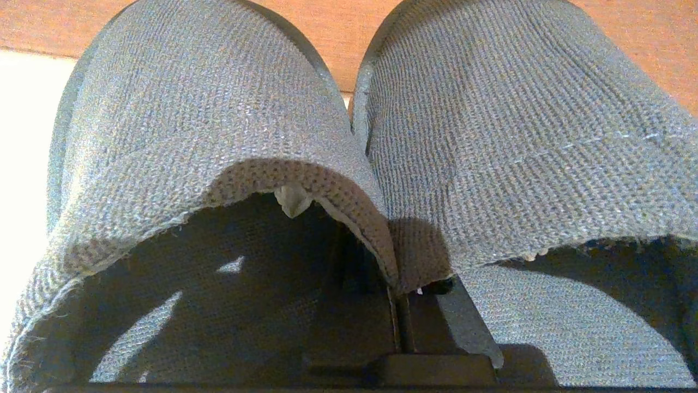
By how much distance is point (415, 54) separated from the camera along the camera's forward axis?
0.12 meters

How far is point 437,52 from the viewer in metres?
0.12

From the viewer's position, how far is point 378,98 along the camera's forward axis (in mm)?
130

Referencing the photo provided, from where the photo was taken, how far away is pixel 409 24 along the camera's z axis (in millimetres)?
131

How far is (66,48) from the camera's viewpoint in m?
0.15
